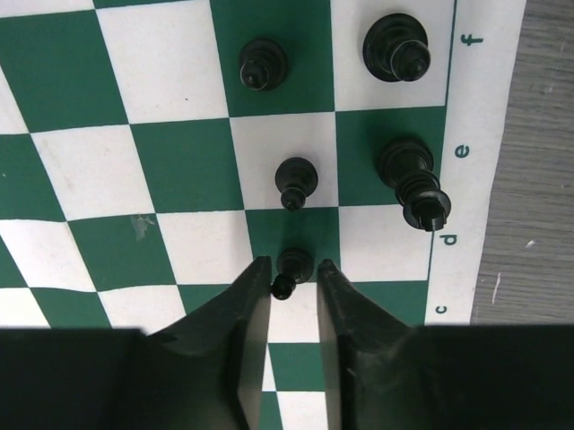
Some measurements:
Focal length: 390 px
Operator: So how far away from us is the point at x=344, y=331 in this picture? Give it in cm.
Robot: Roughly 7.7cm
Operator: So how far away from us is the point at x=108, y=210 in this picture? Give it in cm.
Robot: Roughly 16.1cm
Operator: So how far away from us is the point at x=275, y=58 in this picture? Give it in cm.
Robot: Roughly 12.1cm
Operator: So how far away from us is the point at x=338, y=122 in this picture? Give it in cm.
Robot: Roughly 13.5cm
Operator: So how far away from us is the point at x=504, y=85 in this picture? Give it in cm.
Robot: Roughly 12.4cm
